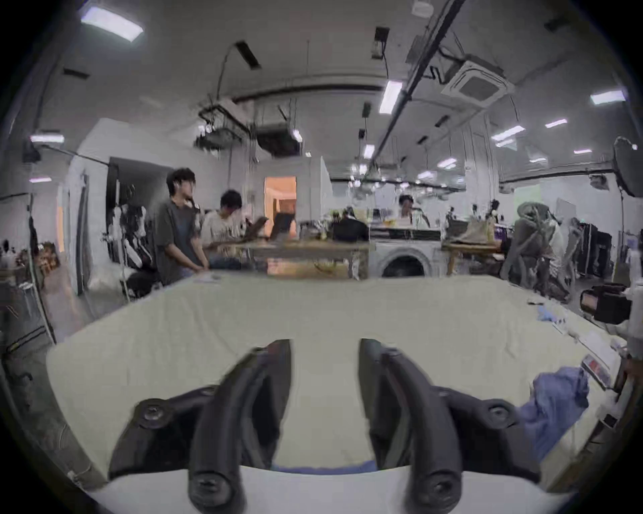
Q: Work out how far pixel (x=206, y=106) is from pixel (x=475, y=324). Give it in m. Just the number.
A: 6.14
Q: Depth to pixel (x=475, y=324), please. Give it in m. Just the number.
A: 0.47
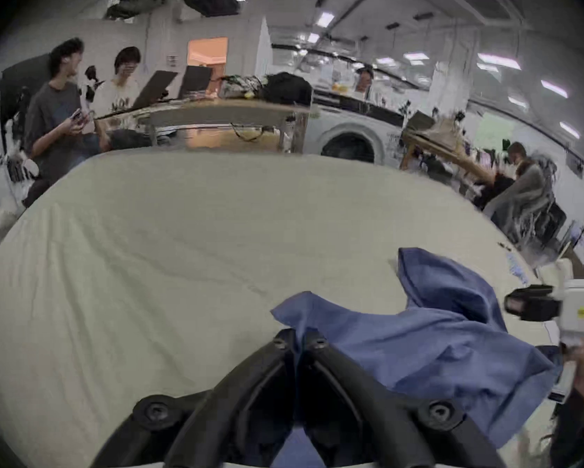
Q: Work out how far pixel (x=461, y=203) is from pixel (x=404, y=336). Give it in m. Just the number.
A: 0.92
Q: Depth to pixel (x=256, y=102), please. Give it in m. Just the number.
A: 0.76
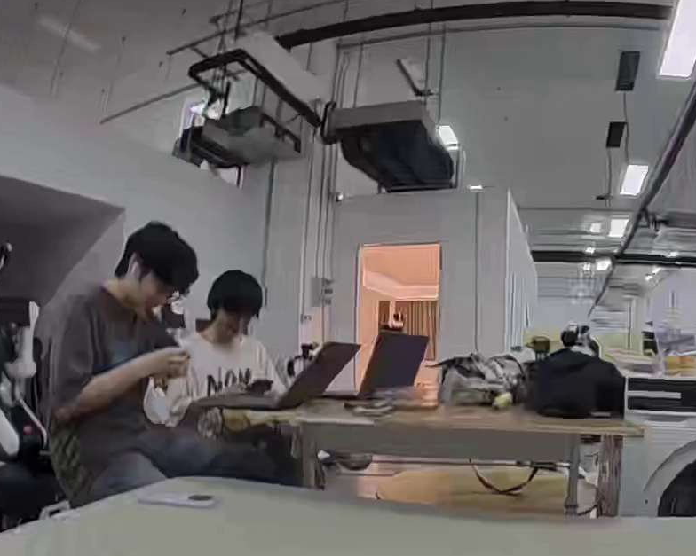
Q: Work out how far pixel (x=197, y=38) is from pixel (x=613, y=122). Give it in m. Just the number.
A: 5.67
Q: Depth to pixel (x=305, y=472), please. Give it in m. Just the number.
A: 1.40
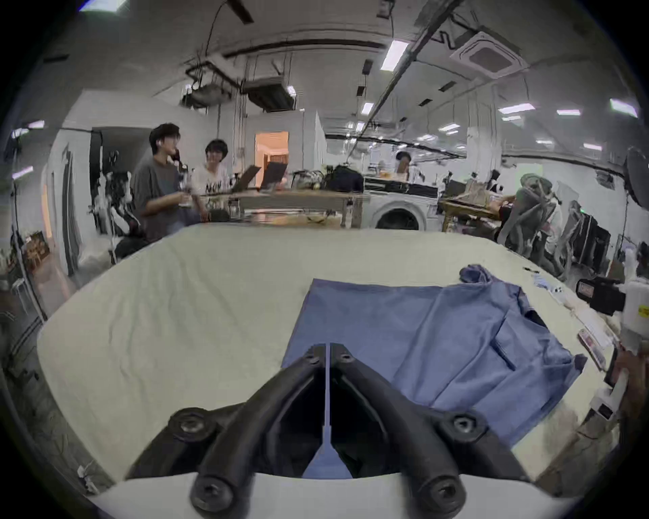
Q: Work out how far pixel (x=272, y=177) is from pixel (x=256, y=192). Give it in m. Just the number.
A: 0.40
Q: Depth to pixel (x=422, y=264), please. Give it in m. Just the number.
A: 0.58
